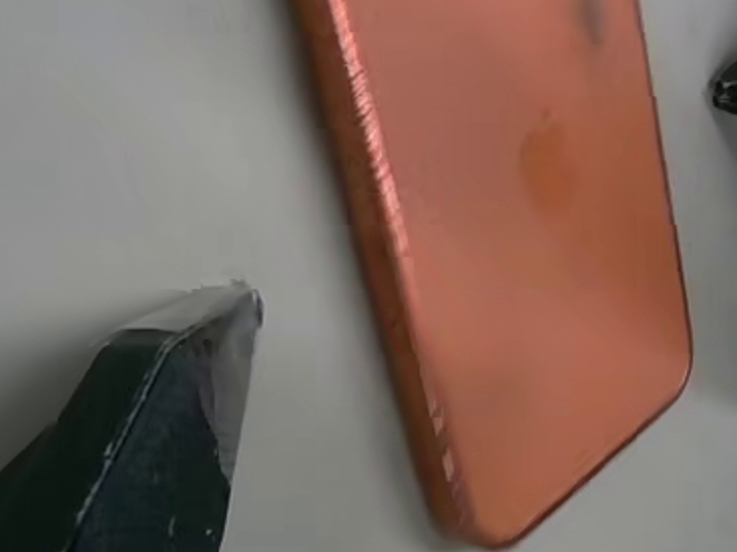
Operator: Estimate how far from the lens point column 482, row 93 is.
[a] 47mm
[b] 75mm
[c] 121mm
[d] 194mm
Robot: [c] 121mm
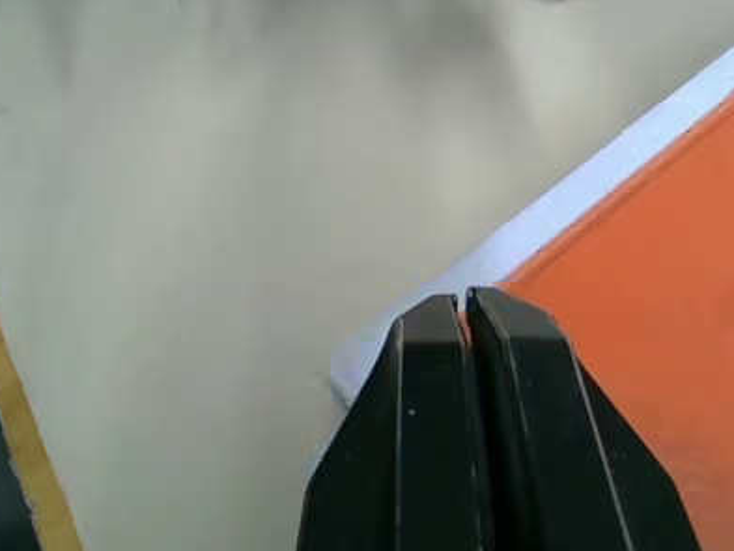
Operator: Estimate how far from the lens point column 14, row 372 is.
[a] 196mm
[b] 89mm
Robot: [a] 196mm
